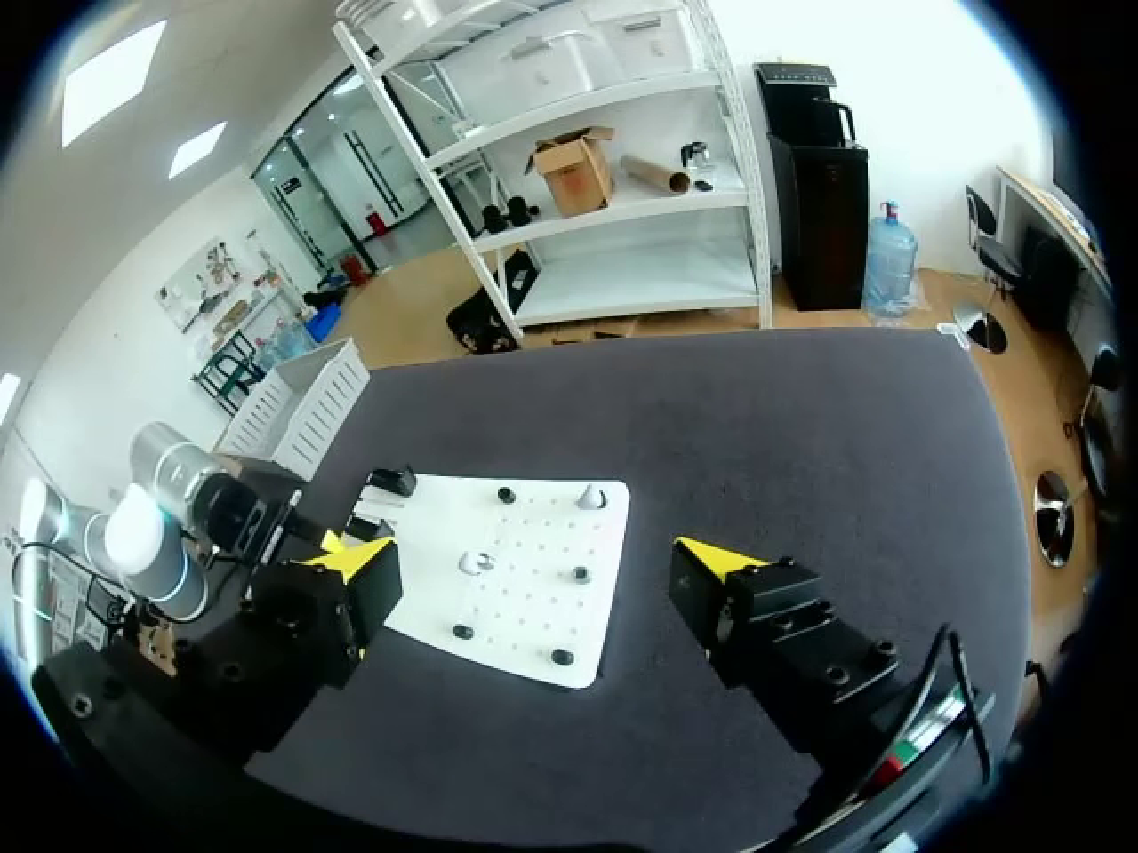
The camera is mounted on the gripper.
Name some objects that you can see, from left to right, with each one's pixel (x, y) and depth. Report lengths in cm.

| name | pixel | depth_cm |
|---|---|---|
| white plastic basket | [290, 420] | 43.7 |
| black backpack | [475, 322] | 181.9 |
| white pegboard | [514, 576] | 26.8 |
| cardboard box | [544, 334] | 175.1 |
| cardboard box | [575, 167] | 104.1 |
| cardboard box | [621, 326] | 158.7 |
| white metal shelf | [633, 199] | 113.1 |
| white metal shelf | [642, 279] | 156.1 |
| brown cardboard tube | [674, 182] | 105.3 |

